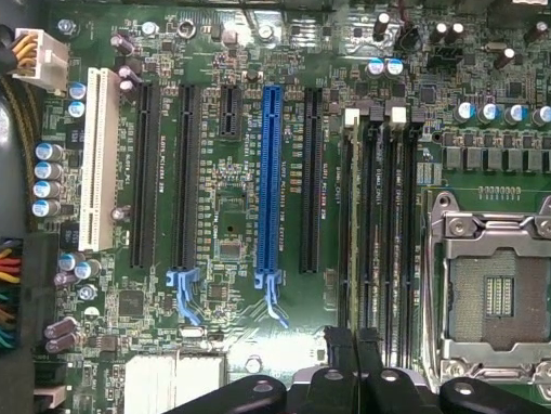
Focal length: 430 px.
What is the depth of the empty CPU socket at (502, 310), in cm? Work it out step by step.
True size ≈ 8.2 cm
Endpoints: (500, 379), (507, 213)
Size in pixels = √((507 − 500)² + (379 − 213)²) = 166 px
Distance = focal length × true size / size in pixels = 430 × 8.2 / 166 = 21.2 cm
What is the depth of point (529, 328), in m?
0.212
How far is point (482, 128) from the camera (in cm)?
21.8
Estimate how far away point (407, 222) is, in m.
0.213
